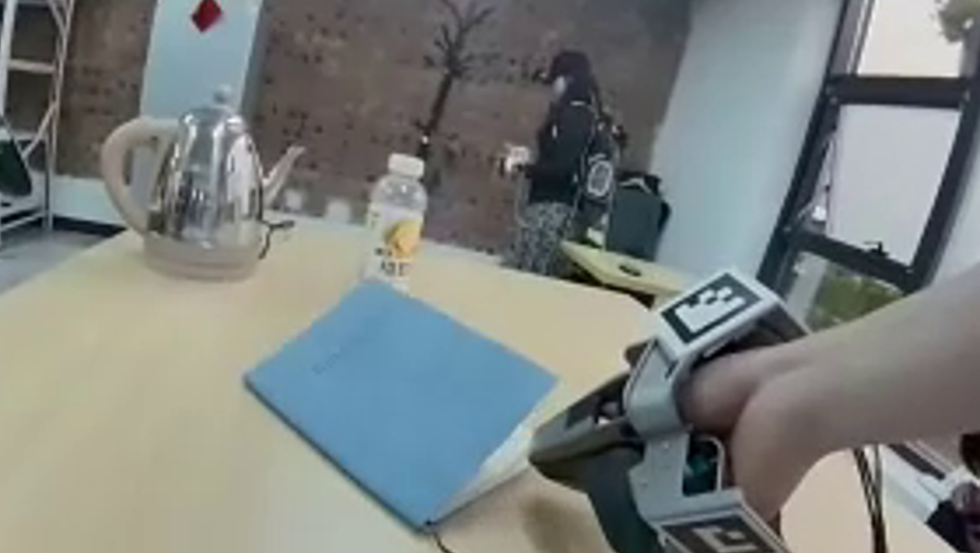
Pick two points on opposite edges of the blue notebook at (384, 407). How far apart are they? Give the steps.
Real size ≈ 13.6 cm
Edge pixels: (338, 462), (455, 323)
Size in pixels = sqrt((455 - 338)^2 + (462 - 323)^2) = 182 px
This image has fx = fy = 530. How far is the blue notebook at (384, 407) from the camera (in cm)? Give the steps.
Depth = focal length * real size / size in pixels = 530 * 13.6 / 182 = 39.6 cm
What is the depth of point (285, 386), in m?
0.406
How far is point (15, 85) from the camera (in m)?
2.482
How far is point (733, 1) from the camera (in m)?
2.744
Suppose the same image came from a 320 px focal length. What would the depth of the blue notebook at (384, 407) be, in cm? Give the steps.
Depth = focal length * real size / size in pixels = 320 * 13.6 / 182 = 23.9 cm
